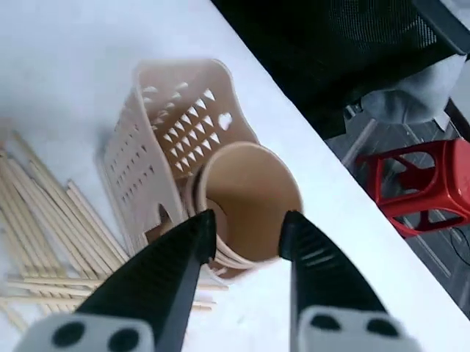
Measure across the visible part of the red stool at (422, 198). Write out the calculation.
Actual span ≈ 37.4 cm
Opposite edges: (411, 145), (429, 230)
Span in pixels = √((429 - 411)² + (230 - 145)²) = 87 px
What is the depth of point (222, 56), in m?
0.44
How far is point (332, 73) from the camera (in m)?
0.59
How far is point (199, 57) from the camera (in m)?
0.43
